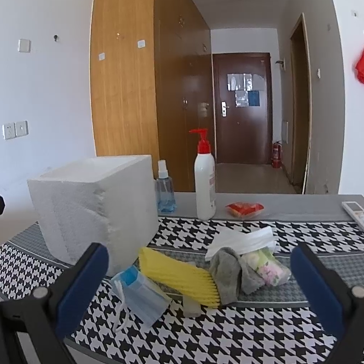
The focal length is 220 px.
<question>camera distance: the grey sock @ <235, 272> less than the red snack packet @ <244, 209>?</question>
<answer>Yes</answer>
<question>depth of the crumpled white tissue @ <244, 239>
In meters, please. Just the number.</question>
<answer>0.334</answer>
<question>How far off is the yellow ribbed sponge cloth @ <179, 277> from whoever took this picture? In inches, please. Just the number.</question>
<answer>9.7</answer>
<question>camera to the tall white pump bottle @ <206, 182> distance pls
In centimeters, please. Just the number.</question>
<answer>46.2</answer>
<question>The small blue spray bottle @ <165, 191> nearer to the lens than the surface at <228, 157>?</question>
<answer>Yes</answer>
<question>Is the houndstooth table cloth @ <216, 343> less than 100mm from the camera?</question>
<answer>No</answer>
